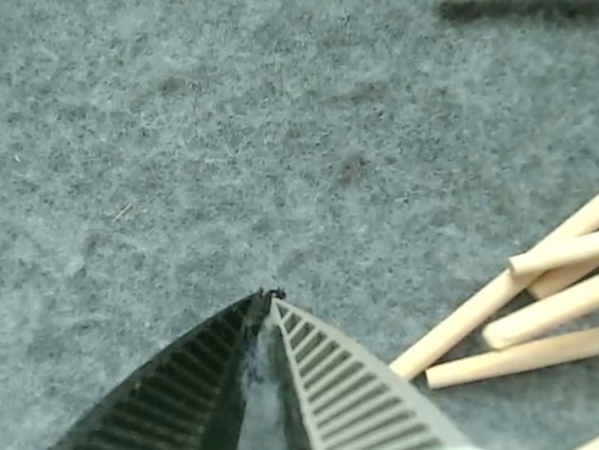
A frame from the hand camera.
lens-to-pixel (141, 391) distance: 93 mm
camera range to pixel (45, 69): 141 mm
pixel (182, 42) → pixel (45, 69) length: 37 mm
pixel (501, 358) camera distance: 123 mm
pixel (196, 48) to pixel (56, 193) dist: 51 mm
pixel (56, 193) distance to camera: 138 mm
